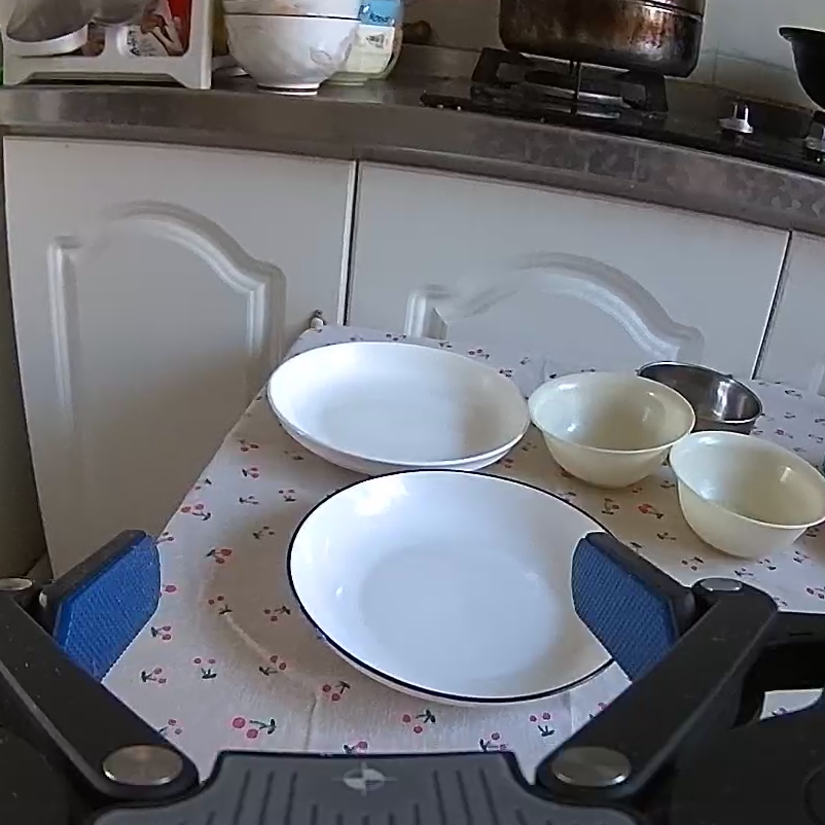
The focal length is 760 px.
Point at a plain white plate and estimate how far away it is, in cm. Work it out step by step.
Position in the image: (395, 407)
Endpoints: (271, 406), (527, 406)
Apparent size = 527 - 271 = 256 px
Real size ≈ 17.0 cm
Depth = focal length · real size / apparent size = 760 · 17.0 / 256 = 50.5 cm
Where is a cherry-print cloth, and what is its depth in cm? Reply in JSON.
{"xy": [251, 695], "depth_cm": 29.0}
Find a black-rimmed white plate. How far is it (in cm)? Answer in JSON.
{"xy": [452, 582], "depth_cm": 36.9}
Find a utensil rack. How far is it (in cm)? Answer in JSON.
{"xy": [203, 12], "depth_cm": 62.5}
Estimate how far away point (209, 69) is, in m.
0.652
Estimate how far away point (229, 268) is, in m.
0.721
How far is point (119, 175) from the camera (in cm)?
70.8
